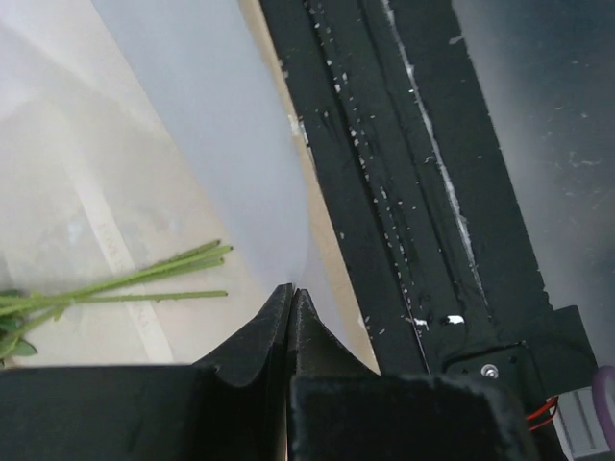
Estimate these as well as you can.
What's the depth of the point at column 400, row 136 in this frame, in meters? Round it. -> ~0.31 m.
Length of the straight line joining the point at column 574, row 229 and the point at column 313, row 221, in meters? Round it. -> ~0.21 m.
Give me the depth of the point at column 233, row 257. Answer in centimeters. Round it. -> ~34 cm.
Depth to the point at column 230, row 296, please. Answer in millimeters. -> ~342 mm.
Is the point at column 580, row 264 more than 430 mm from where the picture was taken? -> No.
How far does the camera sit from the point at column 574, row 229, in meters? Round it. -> ~0.30 m.
